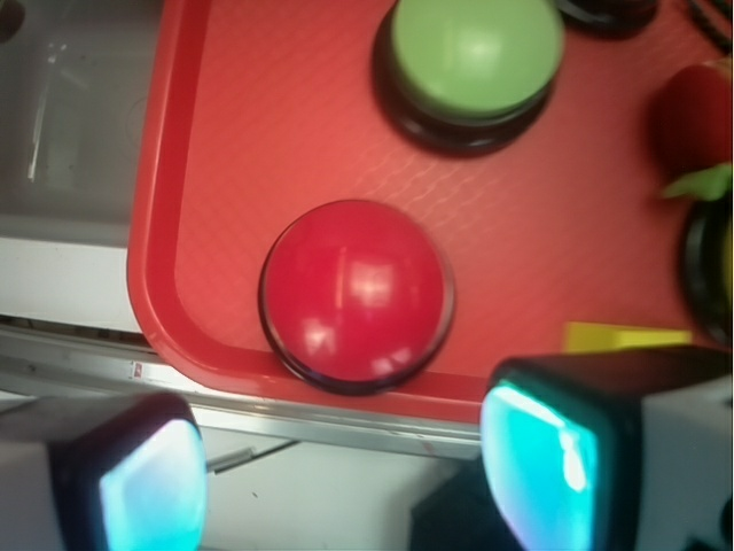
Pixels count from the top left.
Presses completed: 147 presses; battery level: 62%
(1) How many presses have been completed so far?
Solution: 147 presses
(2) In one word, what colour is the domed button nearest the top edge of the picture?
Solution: Green
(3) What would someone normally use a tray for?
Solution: Carrying or holding items
(4) is the camera less than 7.5 centimeters away from the tray at column 229, row 172
Return a boolean.
Solution: False
(5) I need to know if the surface at column 494, row 149 is closer than 8 centimeters to the camera. Return a boolean.
Solution: False
(6) What's the camera depth reading for the surface at column 391, row 246? Reply in plain English.
Solution: That's 14.4 centimeters.
(7) Camera distance of the point at column 354, row 293? Reply in plain English.
Solution: The camera is 14.1 centimeters from the point at column 354, row 293.
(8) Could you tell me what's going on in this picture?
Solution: A gripper with two glowing blue-green fingertips is held over a red tray with round, domed push buttons and a few other colourful items on it.
